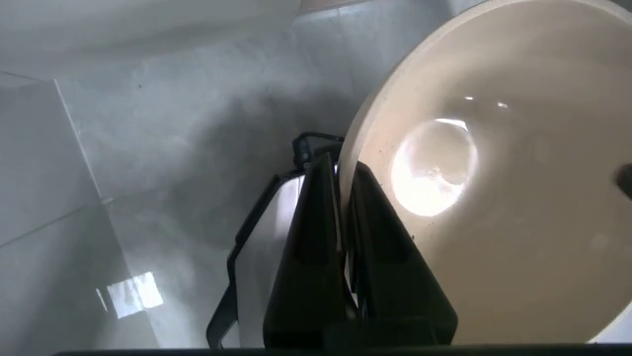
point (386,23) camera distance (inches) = 25.7
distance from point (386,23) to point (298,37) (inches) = 7.2
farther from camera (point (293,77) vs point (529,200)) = point (293,77)
